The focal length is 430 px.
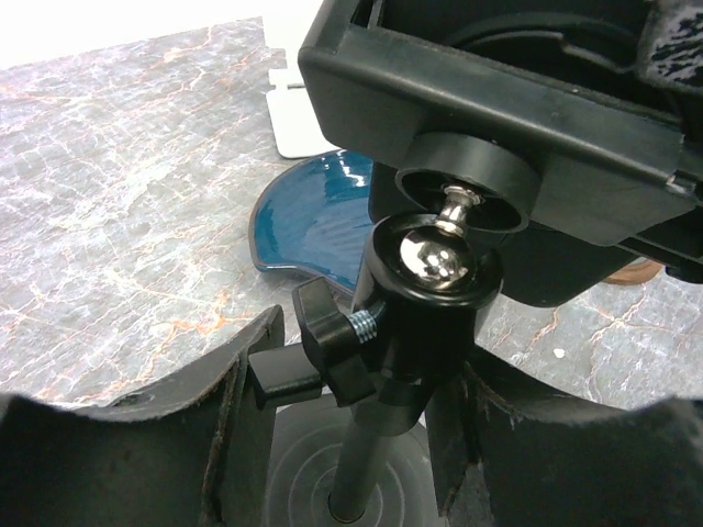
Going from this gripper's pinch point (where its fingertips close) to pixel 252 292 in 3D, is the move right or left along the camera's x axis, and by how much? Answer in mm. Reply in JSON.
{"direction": "left", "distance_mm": 67}

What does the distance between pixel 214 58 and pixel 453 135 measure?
0.496 meters

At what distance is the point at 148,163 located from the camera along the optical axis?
0.358 meters

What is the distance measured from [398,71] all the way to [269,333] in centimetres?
8.3

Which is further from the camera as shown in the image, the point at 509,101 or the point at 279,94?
the point at 279,94

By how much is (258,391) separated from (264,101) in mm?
405

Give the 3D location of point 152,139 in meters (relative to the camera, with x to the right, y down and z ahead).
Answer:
(-0.182, -0.111, 0.379)

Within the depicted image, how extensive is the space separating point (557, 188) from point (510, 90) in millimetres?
21

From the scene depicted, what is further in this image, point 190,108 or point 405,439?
point 190,108

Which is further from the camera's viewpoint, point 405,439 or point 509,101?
point 509,101

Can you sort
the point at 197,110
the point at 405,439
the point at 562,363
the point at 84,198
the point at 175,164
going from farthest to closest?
the point at 197,110 → the point at 175,164 → the point at 84,198 → the point at 562,363 → the point at 405,439

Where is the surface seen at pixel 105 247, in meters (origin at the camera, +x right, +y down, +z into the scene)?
(-0.174, -0.012, 0.296)

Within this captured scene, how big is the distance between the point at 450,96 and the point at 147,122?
0.400 metres

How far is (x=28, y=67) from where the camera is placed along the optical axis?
0.440 metres

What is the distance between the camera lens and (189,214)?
324mm

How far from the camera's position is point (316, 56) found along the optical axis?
0.073 metres

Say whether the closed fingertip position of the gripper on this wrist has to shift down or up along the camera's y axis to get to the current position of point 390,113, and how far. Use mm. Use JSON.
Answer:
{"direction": "up", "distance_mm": 46}

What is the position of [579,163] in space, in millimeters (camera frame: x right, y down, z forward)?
(36, -17, 70)

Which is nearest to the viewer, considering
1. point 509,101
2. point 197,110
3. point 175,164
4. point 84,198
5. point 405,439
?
point 405,439

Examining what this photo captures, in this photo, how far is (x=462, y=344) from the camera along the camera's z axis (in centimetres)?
8.7

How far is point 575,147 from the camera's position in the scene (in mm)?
69

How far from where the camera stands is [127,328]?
258mm

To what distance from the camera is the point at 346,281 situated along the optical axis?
269 mm

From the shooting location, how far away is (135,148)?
0.369 metres

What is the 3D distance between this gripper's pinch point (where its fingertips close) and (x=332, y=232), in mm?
164

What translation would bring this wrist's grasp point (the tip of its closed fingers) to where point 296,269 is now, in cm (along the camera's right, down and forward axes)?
(-3.6, -1.6, 11.2)
